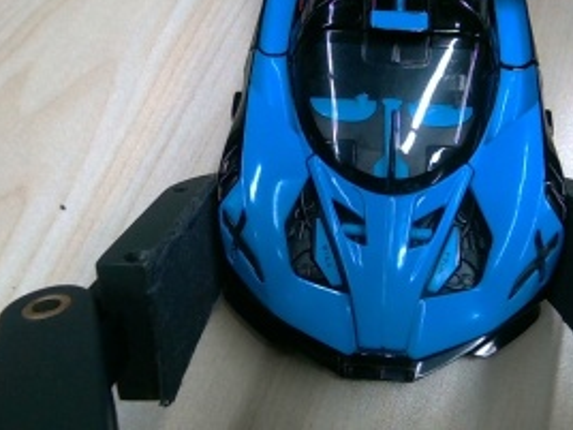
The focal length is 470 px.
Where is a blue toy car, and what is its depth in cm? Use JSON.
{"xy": [392, 180], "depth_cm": 7.8}
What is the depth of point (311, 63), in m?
0.085
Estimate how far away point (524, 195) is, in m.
0.078
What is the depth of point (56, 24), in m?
0.137
